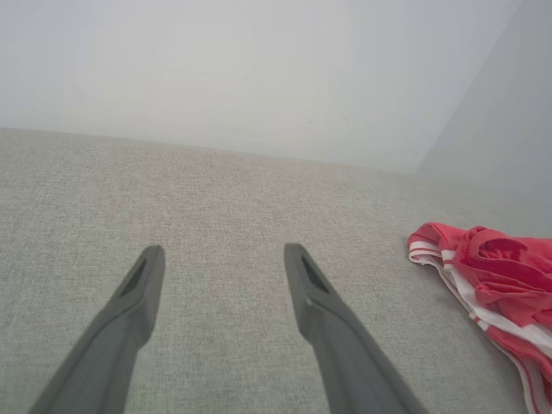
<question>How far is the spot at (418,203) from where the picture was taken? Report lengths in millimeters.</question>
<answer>~394 mm</answer>
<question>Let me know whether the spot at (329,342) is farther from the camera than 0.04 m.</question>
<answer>yes</answer>
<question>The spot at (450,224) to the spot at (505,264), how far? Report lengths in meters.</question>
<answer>~0.129 m</answer>
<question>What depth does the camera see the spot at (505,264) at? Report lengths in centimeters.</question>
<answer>~24.2 cm</answer>
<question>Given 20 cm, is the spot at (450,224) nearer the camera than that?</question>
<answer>no</answer>
